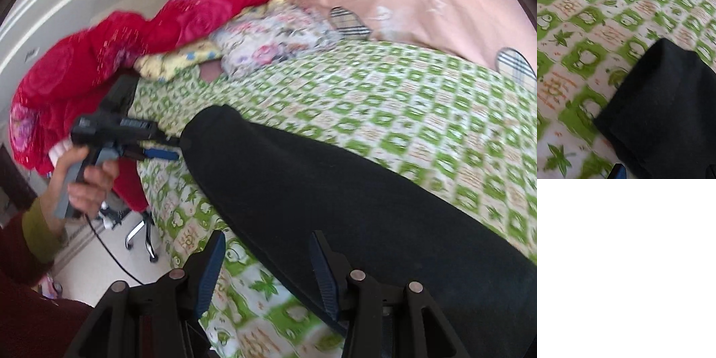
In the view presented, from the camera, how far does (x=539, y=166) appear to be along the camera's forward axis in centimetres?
11.9

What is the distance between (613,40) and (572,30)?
52 millimetres

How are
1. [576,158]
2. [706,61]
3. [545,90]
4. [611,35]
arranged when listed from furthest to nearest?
[706,61]
[611,35]
[545,90]
[576,158]

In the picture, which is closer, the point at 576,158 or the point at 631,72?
the point at 576,158

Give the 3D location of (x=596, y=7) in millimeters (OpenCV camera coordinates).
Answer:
(-46, -116, 223)

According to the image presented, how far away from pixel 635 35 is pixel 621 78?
0.236 feet

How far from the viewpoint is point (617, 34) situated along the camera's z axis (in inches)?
8.23

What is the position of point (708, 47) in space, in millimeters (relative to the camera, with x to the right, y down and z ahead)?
(131, -75, 259)

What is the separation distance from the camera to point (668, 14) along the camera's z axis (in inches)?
10.43

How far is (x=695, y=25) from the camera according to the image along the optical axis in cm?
27.2

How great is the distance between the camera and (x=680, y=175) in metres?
0.128

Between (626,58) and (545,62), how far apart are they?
8.9 cm

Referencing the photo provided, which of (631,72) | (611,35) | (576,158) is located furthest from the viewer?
(611,35)

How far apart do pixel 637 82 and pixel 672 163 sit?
8.0 cm

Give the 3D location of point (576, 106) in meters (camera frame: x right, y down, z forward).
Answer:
(-0.046, 0.013, 0.154)

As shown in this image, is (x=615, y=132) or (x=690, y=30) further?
(x=690, y=30)

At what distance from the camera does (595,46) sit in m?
0.190

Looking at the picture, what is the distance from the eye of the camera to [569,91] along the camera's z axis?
158 millimetres

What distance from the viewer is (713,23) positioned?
0.974 feet

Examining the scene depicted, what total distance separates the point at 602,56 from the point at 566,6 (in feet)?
0.330

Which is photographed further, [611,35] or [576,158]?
[611,35]

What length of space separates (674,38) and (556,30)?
0.524ft

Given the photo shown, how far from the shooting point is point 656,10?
0.851 feet
